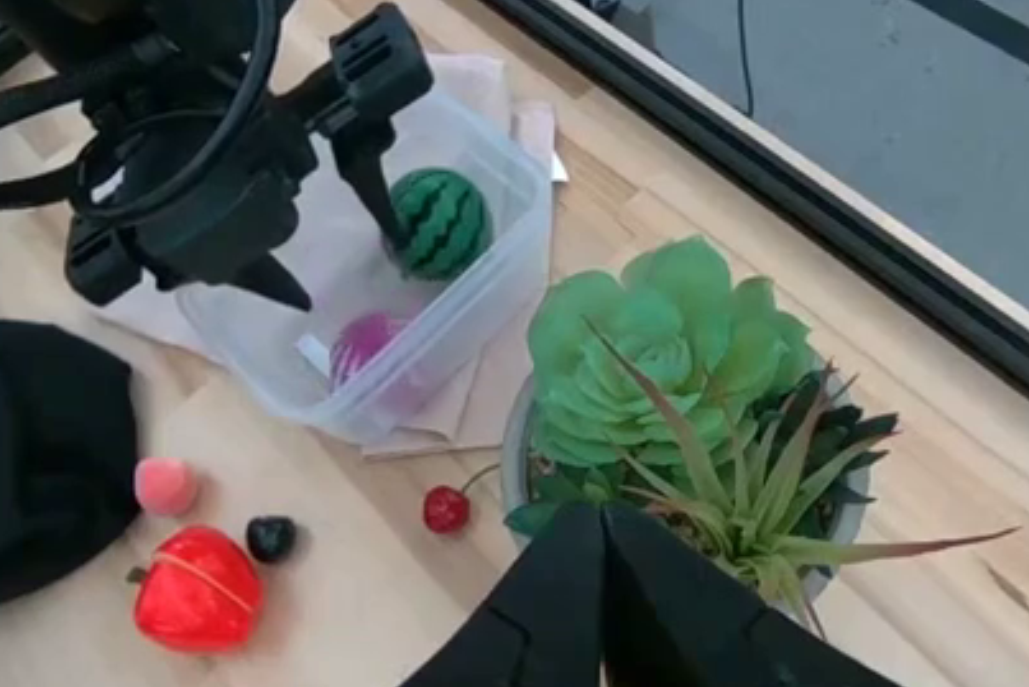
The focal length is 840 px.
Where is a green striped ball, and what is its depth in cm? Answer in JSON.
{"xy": [440, 205], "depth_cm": 42.9}
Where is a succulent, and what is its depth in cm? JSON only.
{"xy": [700, 330], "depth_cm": 28.1}
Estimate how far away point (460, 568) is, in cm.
41.6
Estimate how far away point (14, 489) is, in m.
0.424
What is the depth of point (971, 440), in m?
0.405
